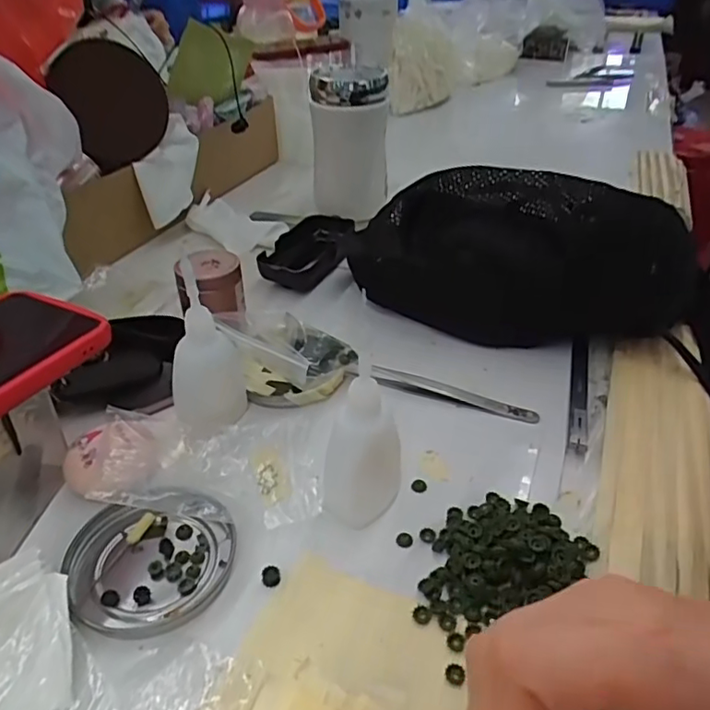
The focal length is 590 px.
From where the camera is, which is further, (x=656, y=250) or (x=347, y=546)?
(x=656, y=250)

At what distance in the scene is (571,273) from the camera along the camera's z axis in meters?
0.388

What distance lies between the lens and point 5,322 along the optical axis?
47.6 centimetres

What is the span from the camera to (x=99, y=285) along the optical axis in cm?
51.1

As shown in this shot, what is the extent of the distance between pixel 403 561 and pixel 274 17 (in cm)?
96.8

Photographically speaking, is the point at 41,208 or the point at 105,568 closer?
the point at 105,568

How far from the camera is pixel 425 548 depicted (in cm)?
29.9

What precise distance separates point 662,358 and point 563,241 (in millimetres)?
111

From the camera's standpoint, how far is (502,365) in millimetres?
422

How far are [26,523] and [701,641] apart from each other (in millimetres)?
303

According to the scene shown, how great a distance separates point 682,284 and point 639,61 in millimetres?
1248

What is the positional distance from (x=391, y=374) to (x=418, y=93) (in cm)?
73.3

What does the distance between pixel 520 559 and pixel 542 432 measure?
0.108 m

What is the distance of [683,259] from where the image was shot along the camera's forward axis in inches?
16.39

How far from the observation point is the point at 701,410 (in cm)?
37.9

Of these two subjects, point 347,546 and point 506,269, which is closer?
point 347,546

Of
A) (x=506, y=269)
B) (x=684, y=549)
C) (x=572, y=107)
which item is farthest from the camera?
(x=572, y=107)

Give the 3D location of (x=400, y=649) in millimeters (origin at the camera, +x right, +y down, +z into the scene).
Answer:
(20, 128, 258)

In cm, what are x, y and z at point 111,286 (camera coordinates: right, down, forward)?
(-21.1, -5.9, 51.3)

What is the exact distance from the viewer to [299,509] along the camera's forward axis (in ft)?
1.022

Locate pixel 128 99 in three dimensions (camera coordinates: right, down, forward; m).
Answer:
(-0.196, -0.221, 0.512)

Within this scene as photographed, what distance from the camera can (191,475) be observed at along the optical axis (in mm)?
324

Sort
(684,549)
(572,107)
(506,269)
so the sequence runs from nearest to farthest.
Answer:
(684,549) → (506,269) → (572,107)
